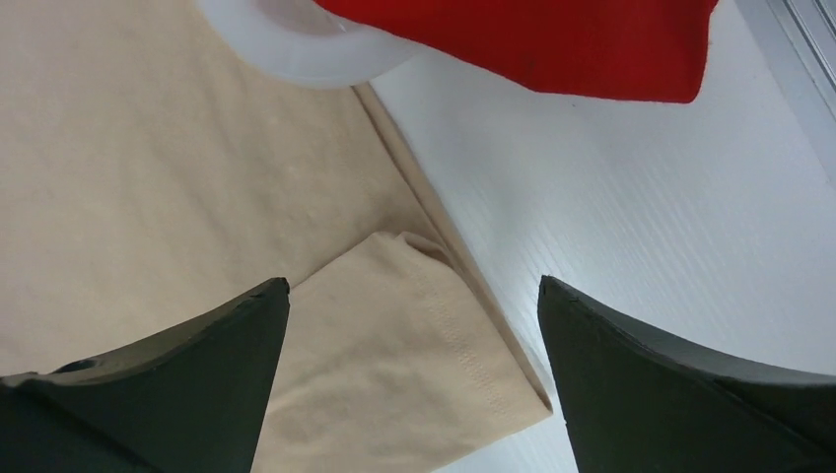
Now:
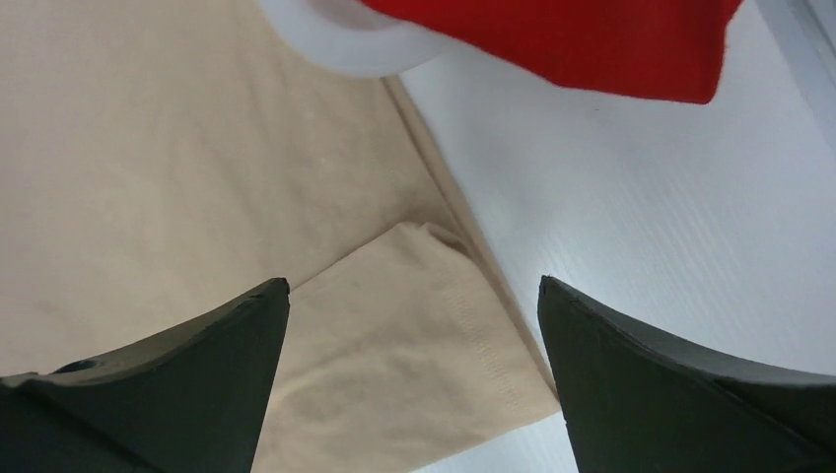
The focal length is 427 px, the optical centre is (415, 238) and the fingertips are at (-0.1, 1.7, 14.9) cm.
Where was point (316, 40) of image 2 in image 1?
[270, 50]
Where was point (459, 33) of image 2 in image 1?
[425, 38]
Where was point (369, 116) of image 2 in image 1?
[336, 120]
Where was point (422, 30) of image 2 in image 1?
[384, 34]
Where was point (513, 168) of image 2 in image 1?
[490, 169]
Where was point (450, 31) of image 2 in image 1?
[414, 35]
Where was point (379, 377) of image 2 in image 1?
[361, 394]
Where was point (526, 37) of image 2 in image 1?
[499, 45]
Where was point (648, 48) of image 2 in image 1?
[627, 52]
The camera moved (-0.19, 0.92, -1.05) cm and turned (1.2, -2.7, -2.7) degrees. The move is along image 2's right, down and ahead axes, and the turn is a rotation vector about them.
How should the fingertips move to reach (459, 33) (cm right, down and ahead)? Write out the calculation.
In image 1: (425, 38)
Lens distortion: small
Without the rotation = (425, 38) rotated by (-1.2, 2.7, 2.7) degrees = (454, 49)
Disparity in y = 49 - 33 = 16 px
Pixels from centre = 49 - 238 = -189 px
Depth = (focal length * move down - pixels from centre * move ahead) / disparity = (427 * 0.92 - (-189) * (-1.05)) / 16 = (392.84 - 198.45) / 16 = 194.39 / 16 = 12.1 cm
Right of the camera = (x - centre x) * depth / focal length = (459 - 415) * 12.1 / 427 = 1.2 cm
Down from the camera = (y - centre y) * depth / focal length = (33 - 238) * 12.1 / 427 = -5.8 cm
Offset = (right, down, depth) - fingertips = (1.2, -5.8, 12.1) - (-0.1, 1.7, 14.9) = (1.3, -7.5, -2.8) cm
Between the fingers? no
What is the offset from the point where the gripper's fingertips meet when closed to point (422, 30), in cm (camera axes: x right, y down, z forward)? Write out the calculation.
In image 1: (384, 34)
Lens distortion: small
Without the rotation = (384, 34) rotated by (-1.2, 2.7, 2.7) degrees = (414, 44)
Disparity in y = 44 - 30 = 14 px
Pixels from centre = 44 - 238 = -194 px
Depth = (focal length * move down - pixels from centre * move ahead) / disparity = (427 * 0.92 - (-194) * (-1.05)) / 14 = (392.84 - 203.7) / 14 = 189.14 / 14 = 13.5 cm
Right of the camera = (x - centre x) * depth / focal length = (422 - 415) * 13.5 / 427 = 0.2 cm
Down from the camera = (y - centre y) * depth / focal length = (30 - 238) * 13.5 / 427 = -6.6 cm
Offset = (right, down, depth) - fingertips = (0.2, -6.6, 13.5) - (-0.1, 1.7, 14.9) = (0.3, -8.3, -1.4) cm
Between the fingers? no
